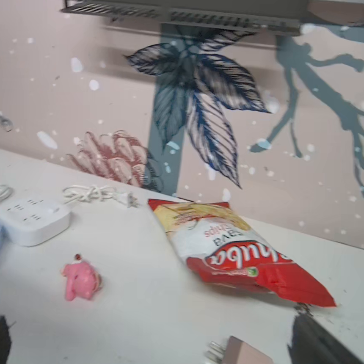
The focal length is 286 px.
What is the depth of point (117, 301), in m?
0.367
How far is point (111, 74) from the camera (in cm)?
66.6
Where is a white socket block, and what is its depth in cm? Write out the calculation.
Position in the image: (33, 221)
Endpoints: (6, 231), (60, 203)
Size in the image = √((60 − 6)² + (231 − 203)²) = 61 px
Actual size ≈ 9.4 cm
Distance from the camera = focal length × actual size / size in the image = 286 × 9.4 / 61 = 44.1 cm
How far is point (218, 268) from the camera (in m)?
0.360
